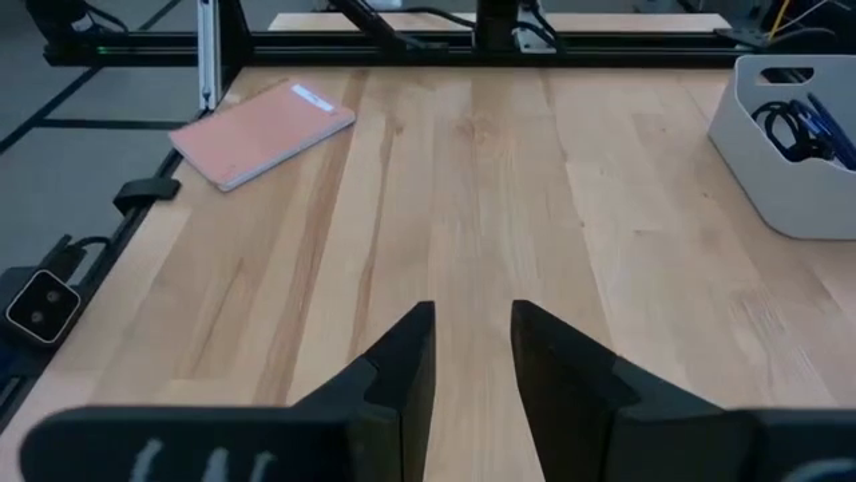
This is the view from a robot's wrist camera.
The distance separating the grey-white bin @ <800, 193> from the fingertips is 39 cm.
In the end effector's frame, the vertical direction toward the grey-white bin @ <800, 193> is down.
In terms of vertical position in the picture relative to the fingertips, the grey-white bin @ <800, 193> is further up.
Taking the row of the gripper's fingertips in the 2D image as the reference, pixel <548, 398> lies below it.
